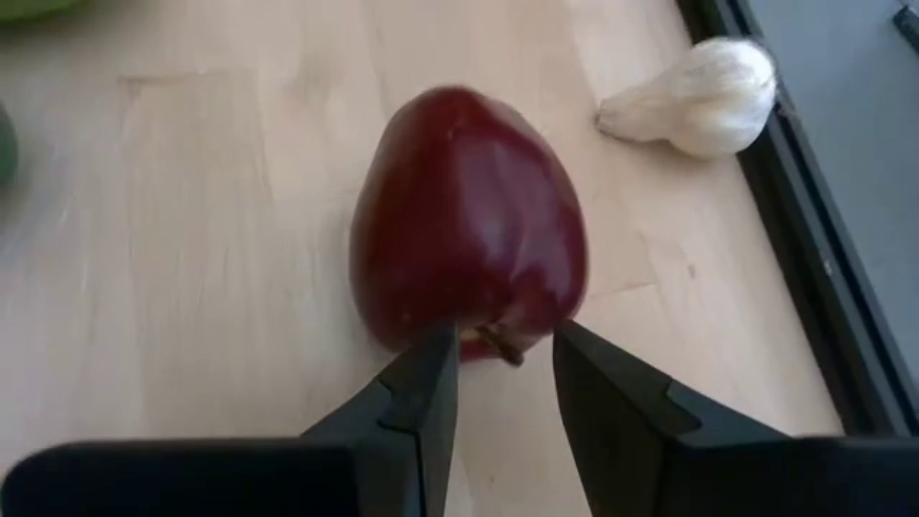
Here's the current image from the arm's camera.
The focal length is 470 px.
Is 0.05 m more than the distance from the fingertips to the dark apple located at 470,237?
yep

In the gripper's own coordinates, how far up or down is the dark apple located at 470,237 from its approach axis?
up 0.021 m

